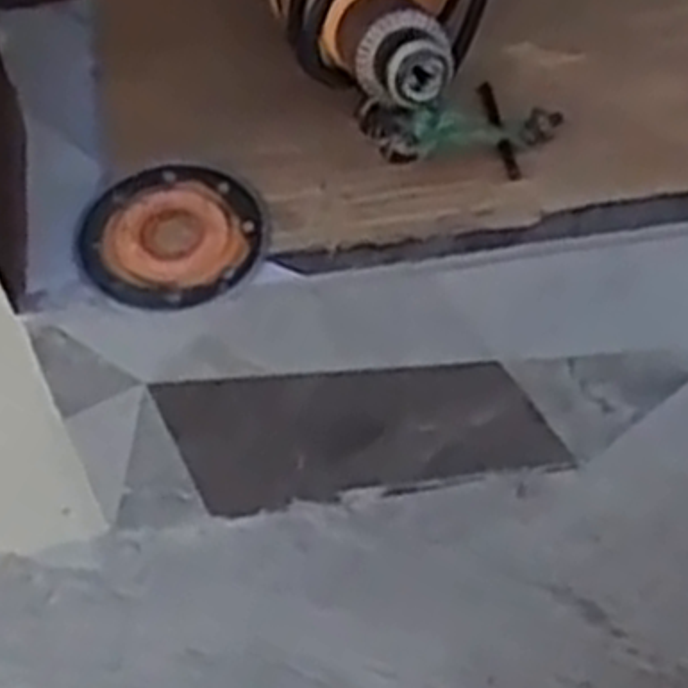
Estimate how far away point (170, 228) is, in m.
0.625
